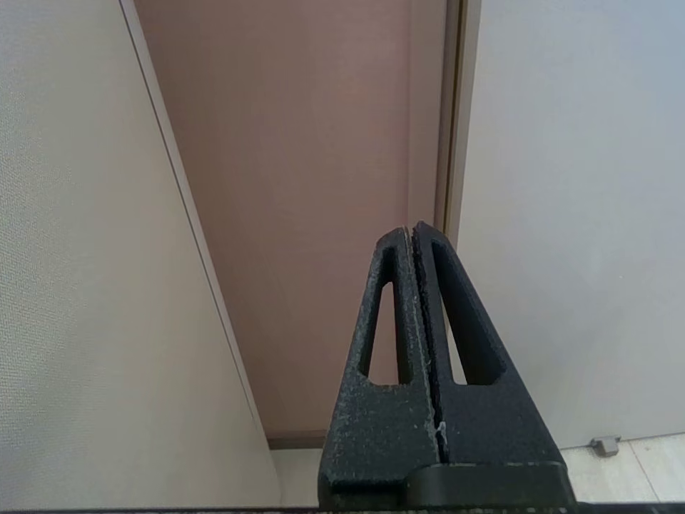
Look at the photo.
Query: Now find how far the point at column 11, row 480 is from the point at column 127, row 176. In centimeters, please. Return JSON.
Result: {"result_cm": 21.8}
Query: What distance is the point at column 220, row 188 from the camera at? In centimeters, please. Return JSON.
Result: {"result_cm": 57.9}
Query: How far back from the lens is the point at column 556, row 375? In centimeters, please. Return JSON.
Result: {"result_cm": 67.5}
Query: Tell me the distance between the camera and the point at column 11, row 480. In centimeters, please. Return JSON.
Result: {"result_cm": 22.9}
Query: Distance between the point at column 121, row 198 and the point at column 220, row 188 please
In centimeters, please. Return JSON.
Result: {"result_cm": 22.8}
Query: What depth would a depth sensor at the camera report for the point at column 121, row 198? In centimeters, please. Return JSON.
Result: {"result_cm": 35.6}
